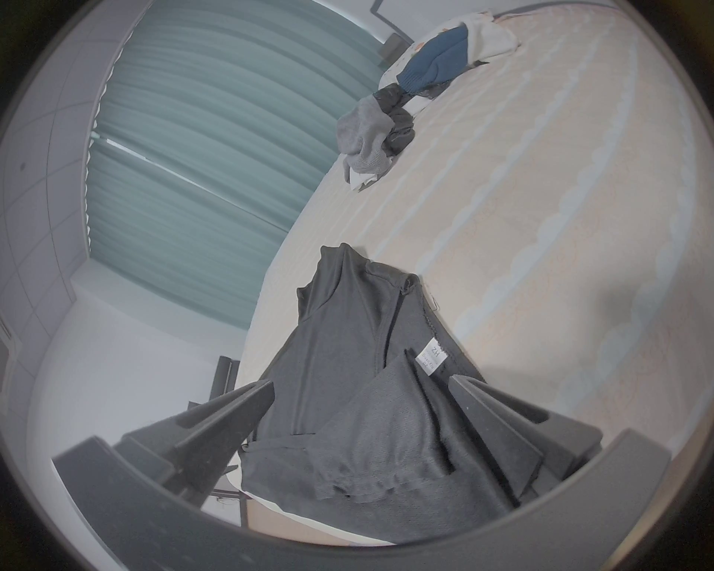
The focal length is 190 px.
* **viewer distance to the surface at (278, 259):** 123.7 cm
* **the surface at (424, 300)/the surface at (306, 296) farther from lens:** the surface at (306, 296)
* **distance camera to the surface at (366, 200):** 35.9 cm
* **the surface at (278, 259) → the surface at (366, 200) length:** 103.5 cm
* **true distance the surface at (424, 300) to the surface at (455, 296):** 2.8 cm
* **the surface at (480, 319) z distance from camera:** 11.7 cm
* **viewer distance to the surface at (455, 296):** 14.0 cm
